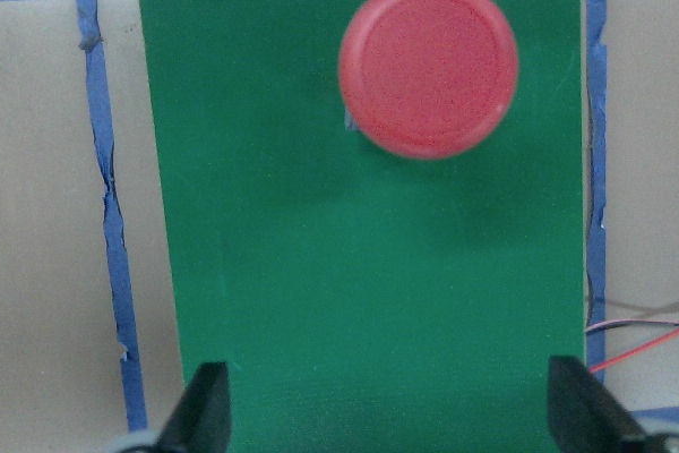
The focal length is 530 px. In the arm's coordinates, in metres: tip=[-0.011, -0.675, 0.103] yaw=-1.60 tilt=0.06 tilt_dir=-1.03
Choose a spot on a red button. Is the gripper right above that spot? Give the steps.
Red button: pixel (428, 56)
Going straight down, the gripper lands at: (374, 332)
Gap right in the picture ≈ 0.016 m
Gap up in the picture ≈ 0.095 m
Picture right, in the arm's axes = (cos(yaw), sin(yaw)) = (cos(-1.60), sin(-1.60)) = (-0.029, -1.000)
Picture up, in the arm's axes = (-sin(yaw), cos(yaw)) = (1.000, -0.029)
Move = gap right · picture right + gap up · picture up = 0.016 · (-0.029, -1.000) + 0.095 · (1.000, -0.029) = (0.095, -0.019) m
Goal = tip + move = (-0.011, -0.675) + (0.095, -0.019) = (0.084, -0.694) m
Length of the move = √(0.095² + (-0.019)²) = 0.097 m
Lined up (within 0.02 m)? 0.097 ≥ 0.02, so no
